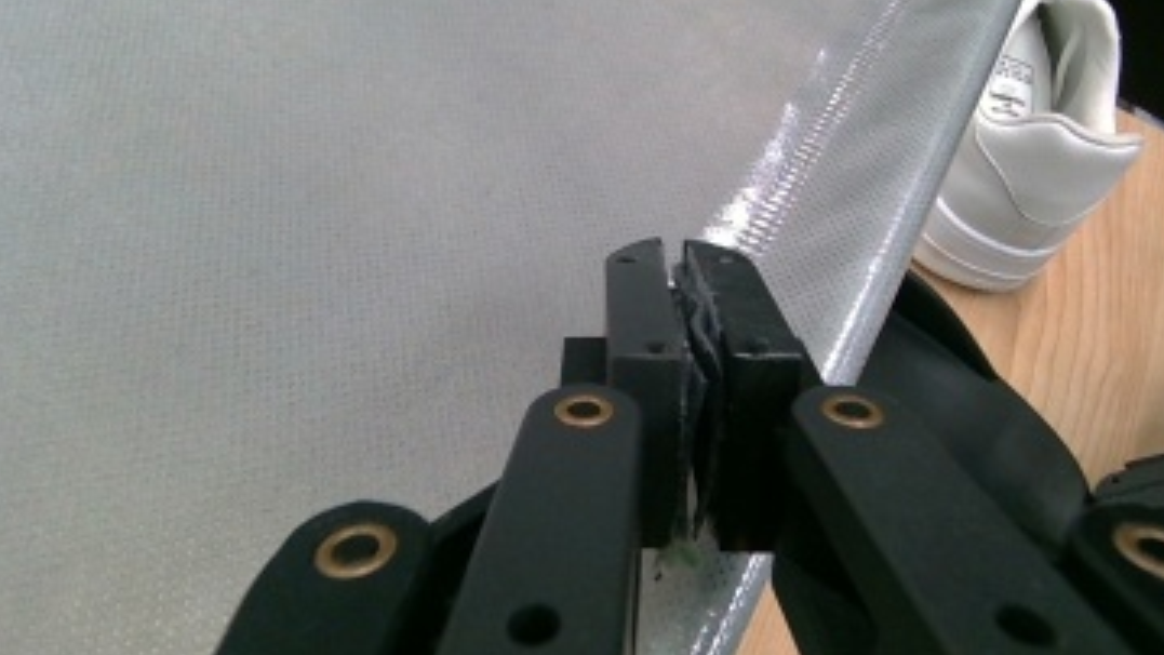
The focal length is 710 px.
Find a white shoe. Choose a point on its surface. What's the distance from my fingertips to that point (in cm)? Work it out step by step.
Where the fingertips would meet: at (666, 304), depth ≈ 11.2 cm
White shoe: at (1045, 157), depth ≈ 30.7 cm
Forward = object depth − fingertip depth = 30.7 − 11.2 = 19.5 cm
Right of the fingertips ≈ 18.4 cm
Down from the fingertips ≈ -6.1 cm
Total distance = √(forward² + right² + down²) = √(19.5² + 18.4² + (-6.1)²) = 27.5 cm
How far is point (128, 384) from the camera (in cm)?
10.7
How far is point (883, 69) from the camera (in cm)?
15.3
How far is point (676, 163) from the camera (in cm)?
14.2
